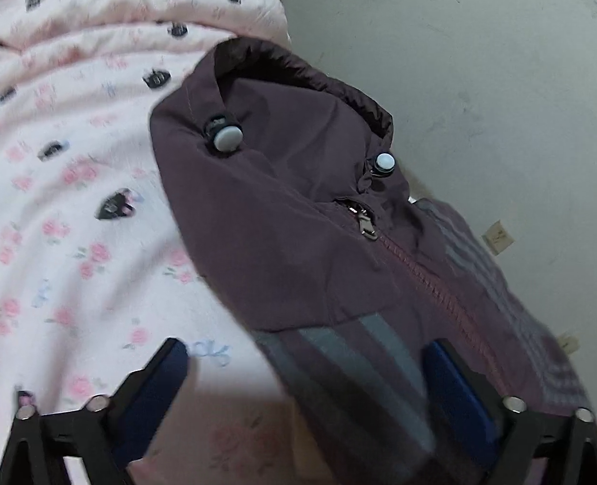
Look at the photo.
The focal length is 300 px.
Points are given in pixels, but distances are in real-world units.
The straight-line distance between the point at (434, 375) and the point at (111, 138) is 10.4 inches.
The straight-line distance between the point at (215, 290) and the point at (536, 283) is 38.9 inches.
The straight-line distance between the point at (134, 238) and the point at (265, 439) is 5.2 inches.
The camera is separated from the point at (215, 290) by 6.1 inches.
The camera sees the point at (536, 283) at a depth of 27.8 inches.
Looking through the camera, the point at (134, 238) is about 6.1 inches away.
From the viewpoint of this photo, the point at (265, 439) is 4.5 inches away.
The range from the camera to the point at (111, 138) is 7.6 inches.
